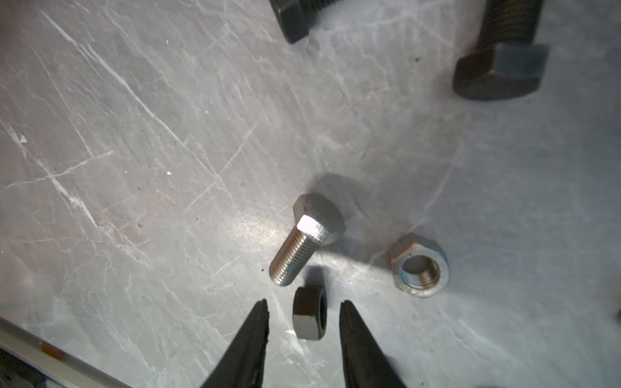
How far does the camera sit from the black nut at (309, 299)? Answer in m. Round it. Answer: Estimated at 0.11 m.
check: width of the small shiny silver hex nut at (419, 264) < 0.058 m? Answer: yes
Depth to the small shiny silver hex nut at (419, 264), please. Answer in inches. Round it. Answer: About 4 in.
